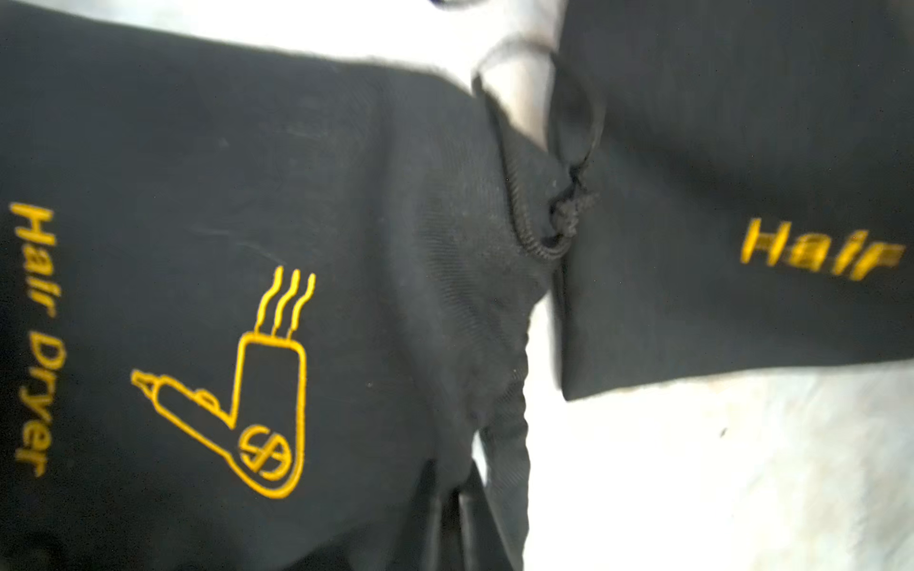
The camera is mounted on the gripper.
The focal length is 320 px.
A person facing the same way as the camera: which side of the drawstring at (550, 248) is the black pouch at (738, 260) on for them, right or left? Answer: right
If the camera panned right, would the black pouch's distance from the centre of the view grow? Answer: no
